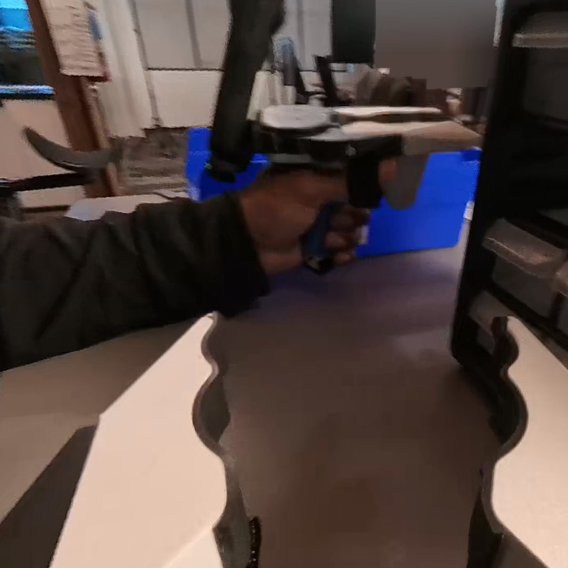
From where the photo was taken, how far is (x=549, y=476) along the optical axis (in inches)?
2.69

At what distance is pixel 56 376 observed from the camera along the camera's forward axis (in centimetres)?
32.3

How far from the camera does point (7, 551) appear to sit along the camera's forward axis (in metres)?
0.07

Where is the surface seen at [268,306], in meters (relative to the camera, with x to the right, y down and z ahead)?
(-0.009, 0.024, 0.398)

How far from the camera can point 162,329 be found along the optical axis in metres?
0.37

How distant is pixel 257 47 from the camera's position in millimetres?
312

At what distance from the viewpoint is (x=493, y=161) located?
0.783 ft

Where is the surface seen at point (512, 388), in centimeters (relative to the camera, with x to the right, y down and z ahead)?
(5.2, 2.4, 9.2)

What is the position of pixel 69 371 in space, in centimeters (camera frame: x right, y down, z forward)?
(-14.1, 6.5, 32.8)

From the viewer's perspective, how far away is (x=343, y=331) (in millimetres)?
352

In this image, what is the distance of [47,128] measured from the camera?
12.094 feet

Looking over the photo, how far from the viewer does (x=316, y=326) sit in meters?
0.36
